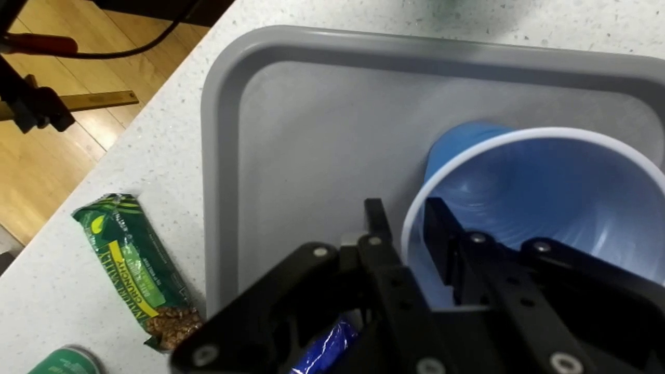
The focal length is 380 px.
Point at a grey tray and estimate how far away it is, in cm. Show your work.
Location: (331, 104)
Edges: (203, 182), (600, 53)
Size in the image = sqrt((600 - 203)^2 + (182 - 53)^2) = 417 px
Actual size ≈ 25.0 cm
Distance from the camera = focal length * actual size / size in the image = 380 * 25.0 / 417 = 22.8 cm
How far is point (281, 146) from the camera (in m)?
0.262
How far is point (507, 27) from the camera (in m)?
0.220
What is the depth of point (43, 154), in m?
1.352
